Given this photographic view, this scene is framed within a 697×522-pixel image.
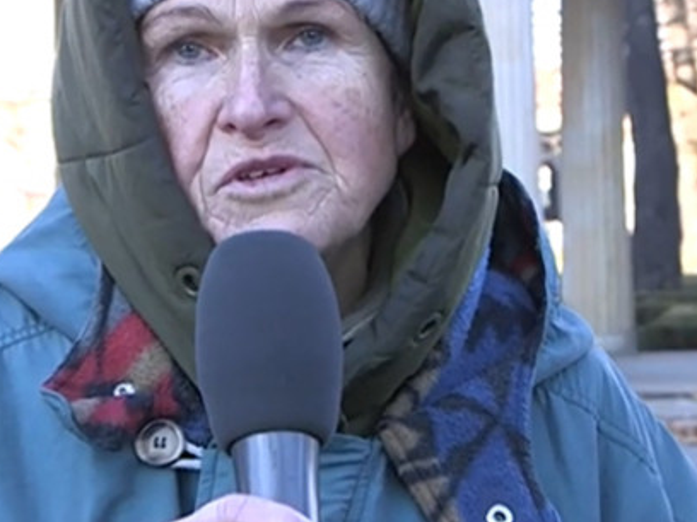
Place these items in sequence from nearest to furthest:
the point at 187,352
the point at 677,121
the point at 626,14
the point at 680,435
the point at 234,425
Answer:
the point at 234,425 < the point at 187,352 < the point at 680,435 < the point at 626,14 < the point at 677,121

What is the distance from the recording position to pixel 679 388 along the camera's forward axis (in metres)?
22.1

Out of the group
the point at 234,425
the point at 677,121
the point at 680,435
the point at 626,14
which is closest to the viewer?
the point at 234,425

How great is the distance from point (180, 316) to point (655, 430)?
1.97 feet

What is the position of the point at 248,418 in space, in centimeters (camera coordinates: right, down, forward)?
(-7, 11, 161)

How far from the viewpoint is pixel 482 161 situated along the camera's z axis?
7.04 ft

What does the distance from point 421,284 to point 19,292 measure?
1.25 feet

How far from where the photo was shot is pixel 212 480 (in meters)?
2.02

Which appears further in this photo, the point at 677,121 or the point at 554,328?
the point at 677,121

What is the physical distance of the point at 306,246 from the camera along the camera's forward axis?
179 cm

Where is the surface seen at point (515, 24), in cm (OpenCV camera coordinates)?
(168, -239, 2341)

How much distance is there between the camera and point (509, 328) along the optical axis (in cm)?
227

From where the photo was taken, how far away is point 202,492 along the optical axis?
2026 millimetres

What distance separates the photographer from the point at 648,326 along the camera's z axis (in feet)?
89.1

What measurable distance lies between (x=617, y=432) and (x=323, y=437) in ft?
2.37

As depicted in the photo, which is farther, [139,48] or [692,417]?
[692,417]

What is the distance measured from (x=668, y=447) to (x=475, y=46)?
1.69 ft

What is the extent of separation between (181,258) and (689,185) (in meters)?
49.0

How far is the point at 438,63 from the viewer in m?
2.15

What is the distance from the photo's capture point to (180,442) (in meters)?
2.04

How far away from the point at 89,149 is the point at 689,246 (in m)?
50.0

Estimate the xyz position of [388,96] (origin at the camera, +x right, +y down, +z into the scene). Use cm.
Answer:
(4, -16, 222)

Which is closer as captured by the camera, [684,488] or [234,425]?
[234,425]
